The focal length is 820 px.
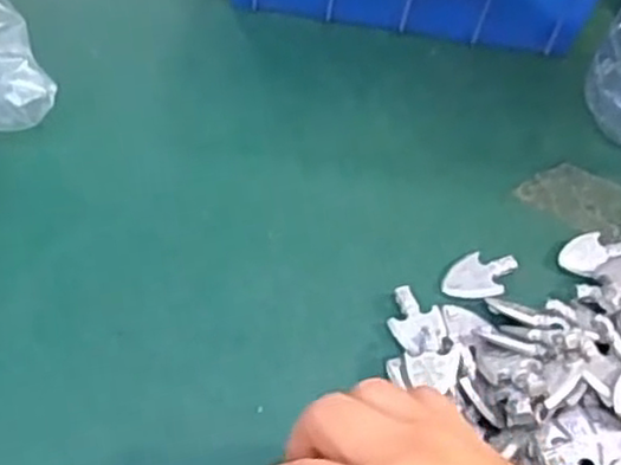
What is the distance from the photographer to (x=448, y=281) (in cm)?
40.9

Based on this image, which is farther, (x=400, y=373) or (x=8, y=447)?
(x=400, y=373)

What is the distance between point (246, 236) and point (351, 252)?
54mm

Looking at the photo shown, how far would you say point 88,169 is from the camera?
42.1cm

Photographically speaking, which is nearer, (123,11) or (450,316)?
(450,316)

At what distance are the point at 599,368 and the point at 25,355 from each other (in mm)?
252

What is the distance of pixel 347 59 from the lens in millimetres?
497

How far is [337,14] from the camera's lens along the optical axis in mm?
506

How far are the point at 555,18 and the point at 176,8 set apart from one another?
9.12 inches

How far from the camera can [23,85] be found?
1.318ft

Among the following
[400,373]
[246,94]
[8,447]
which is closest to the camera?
[8,447]

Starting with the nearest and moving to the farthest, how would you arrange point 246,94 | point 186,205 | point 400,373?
point 400,373, point 186,205, point 246,94

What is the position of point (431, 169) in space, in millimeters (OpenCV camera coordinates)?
(67, -35, 456)

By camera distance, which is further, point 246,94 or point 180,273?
point 246,94

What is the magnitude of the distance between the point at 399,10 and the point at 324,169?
12.7 centimetres

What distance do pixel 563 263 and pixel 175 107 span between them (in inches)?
8.81

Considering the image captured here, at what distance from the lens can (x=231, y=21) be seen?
500 millimetres

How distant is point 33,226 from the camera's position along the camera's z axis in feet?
1.294

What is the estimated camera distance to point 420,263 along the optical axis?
16.32 inches

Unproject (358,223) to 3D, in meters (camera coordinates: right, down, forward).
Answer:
(0.025, -0.005, 0.426)

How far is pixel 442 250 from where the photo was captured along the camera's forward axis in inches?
16.64

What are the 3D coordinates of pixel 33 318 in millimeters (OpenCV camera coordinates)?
(-124, 38, 367)

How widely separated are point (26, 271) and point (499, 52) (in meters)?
0.319
